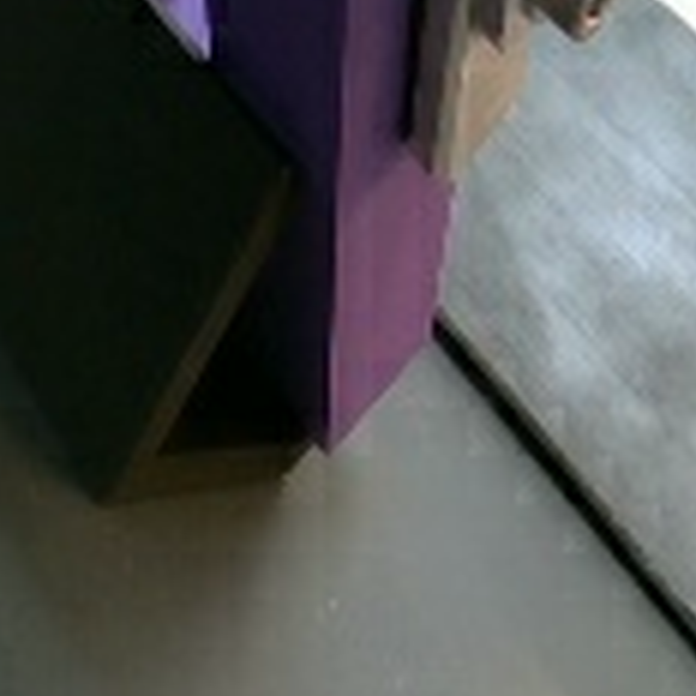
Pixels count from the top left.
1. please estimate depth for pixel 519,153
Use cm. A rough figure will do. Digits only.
40
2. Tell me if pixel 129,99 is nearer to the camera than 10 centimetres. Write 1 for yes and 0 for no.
0
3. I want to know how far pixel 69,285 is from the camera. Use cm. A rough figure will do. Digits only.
15
